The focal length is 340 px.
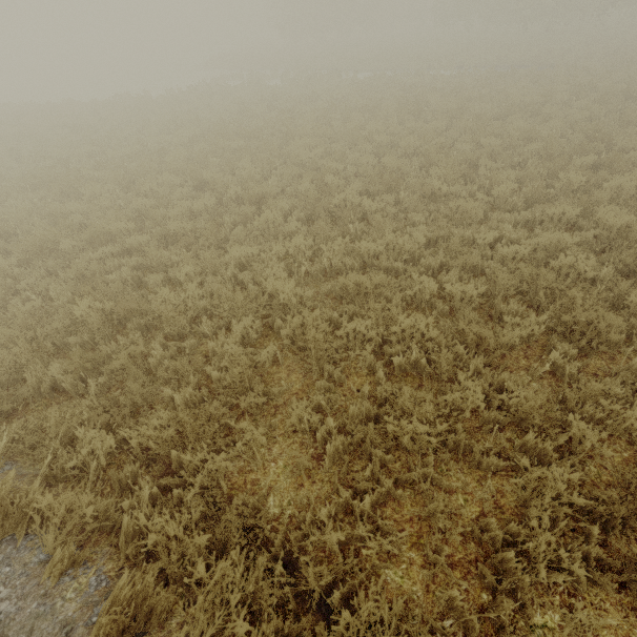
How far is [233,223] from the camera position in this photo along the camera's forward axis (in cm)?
798

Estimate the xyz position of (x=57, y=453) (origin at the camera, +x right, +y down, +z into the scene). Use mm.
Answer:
(-3082, 1596, 4068)

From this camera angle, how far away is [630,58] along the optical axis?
17.7 meters

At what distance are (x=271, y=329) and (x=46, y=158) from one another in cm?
1389

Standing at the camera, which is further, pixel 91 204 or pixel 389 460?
pixel 91 204

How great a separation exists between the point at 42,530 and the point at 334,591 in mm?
2790

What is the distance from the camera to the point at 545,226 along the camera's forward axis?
6.72 m

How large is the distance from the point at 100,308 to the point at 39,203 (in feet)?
23.7

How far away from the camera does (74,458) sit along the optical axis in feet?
11.8

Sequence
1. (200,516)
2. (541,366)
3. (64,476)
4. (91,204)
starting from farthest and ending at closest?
(91,204) > (541,366) > (64,476) > (200,516)

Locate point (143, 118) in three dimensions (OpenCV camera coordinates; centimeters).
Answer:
(-831, -954, 1604)

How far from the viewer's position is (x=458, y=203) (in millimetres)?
7028

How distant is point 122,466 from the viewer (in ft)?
13.3

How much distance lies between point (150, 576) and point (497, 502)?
320 centimetres

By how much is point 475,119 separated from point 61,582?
1501 cm

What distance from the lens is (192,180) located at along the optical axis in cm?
992

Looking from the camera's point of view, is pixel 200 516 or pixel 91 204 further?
pixel 91 204

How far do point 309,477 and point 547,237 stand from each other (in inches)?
225

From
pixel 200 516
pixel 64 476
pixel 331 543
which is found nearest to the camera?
pixel 331 543

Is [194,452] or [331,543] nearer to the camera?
[331,543]

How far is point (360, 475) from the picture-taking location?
12.1 ft

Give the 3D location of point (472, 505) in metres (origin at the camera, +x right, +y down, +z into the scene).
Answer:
(1.55, 1.87, 3.38)
